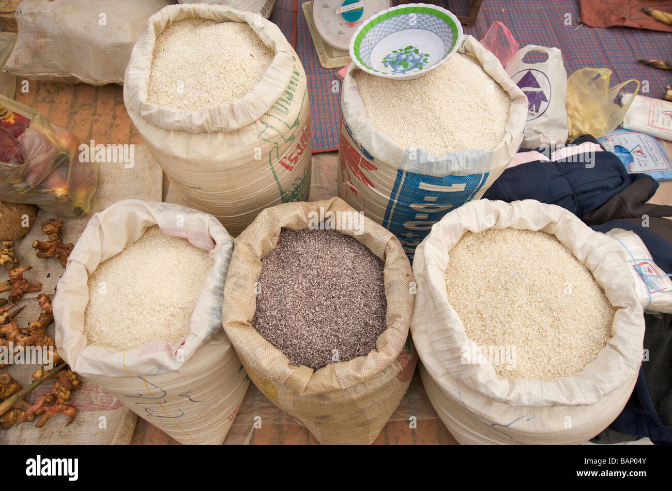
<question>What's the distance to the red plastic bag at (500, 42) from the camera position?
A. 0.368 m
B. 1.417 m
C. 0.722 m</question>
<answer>B</answer>
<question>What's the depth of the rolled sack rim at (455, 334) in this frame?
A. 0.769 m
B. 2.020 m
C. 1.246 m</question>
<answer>A</answer>
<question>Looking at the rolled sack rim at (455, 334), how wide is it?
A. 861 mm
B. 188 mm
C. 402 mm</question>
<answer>C</answer>
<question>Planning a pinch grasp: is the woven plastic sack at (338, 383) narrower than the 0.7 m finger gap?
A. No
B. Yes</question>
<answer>B</answer>
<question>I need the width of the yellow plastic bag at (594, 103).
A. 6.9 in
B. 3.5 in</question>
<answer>A</answer>
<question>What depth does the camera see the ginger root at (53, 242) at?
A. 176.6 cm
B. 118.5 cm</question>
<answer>B</answer>
